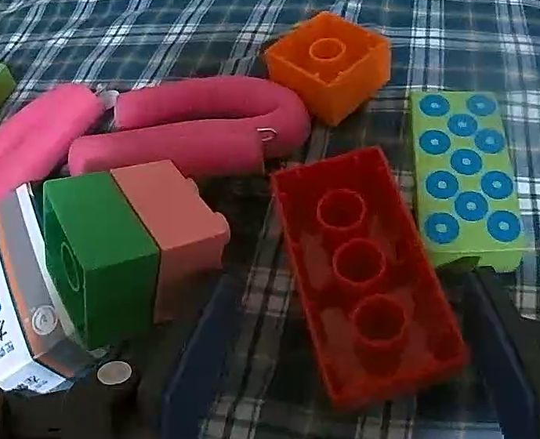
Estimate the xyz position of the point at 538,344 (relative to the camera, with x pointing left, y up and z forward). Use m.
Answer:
(-0.049, -0.025, 0.079)

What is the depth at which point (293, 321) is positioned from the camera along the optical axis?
131 mm

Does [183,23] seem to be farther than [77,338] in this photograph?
Yes

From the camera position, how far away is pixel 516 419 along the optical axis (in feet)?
0.242

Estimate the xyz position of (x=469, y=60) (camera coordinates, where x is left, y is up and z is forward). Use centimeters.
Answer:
(-7.8, 6.2, 17.1)

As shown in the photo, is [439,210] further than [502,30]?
No

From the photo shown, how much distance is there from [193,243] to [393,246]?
0.049 m

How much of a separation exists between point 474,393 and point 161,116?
0.130 m

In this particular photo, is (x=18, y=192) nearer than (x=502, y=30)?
Yes

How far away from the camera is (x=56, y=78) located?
215mm

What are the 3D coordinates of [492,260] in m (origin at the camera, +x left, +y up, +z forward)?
(-0.058, -0.012, 0.119)

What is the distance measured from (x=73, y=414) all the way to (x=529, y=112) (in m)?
0.165

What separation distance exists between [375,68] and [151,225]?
0.092 metres

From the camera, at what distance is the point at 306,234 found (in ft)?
0.406

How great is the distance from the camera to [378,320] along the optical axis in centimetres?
10.8

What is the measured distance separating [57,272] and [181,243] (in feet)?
0.128

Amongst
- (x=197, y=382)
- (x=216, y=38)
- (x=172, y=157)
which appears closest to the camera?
(x=197, y=382)

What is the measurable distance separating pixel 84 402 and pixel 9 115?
181mm

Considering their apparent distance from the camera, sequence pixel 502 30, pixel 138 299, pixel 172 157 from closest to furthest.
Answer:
1. pixel 138 299
2. pixel 172 157
3. pixel 502 30

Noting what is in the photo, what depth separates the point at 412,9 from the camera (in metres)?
0.195

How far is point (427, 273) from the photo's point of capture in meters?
0.107

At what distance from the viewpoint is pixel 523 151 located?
14.5 centimetres

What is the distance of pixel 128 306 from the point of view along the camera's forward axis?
0.118 metres
